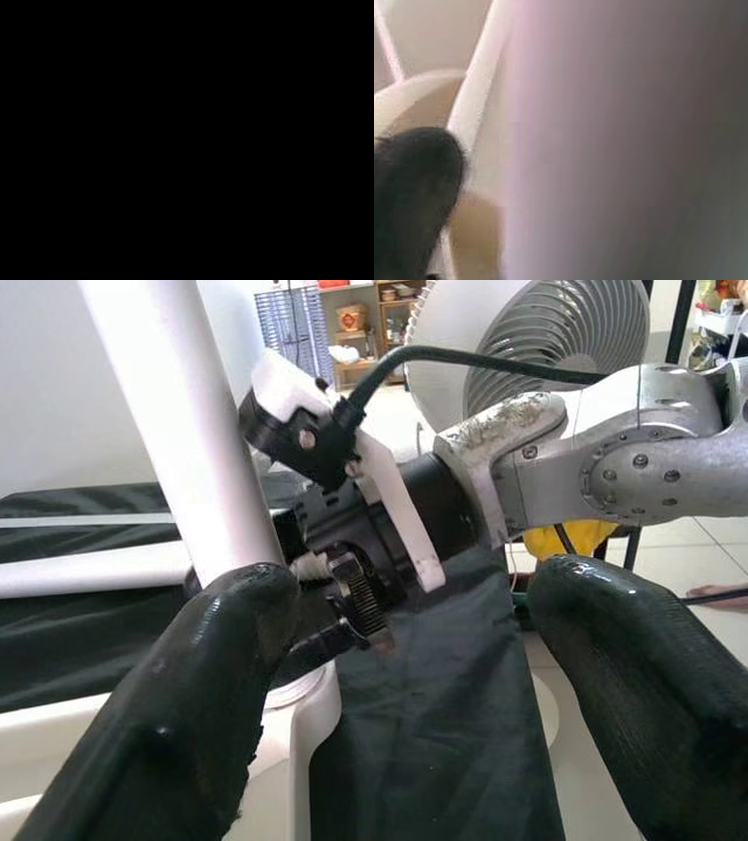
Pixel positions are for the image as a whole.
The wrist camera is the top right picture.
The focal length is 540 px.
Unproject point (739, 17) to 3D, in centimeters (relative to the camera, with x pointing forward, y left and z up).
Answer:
(4.4, -1.5, 1.0)

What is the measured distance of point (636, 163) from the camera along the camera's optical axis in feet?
0.18

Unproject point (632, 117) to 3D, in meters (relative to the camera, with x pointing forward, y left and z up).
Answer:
(0.051, -0.007, 0.002)

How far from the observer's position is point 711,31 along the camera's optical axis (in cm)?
4.5

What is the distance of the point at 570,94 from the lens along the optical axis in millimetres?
53

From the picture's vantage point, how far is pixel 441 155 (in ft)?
0.29

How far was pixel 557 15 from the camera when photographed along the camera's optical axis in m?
0.05

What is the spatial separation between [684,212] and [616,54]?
19 millimetres

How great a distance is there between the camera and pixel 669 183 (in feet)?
0.18

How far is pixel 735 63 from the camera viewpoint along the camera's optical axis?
0.05 meters

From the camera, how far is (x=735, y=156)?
5.1 cm
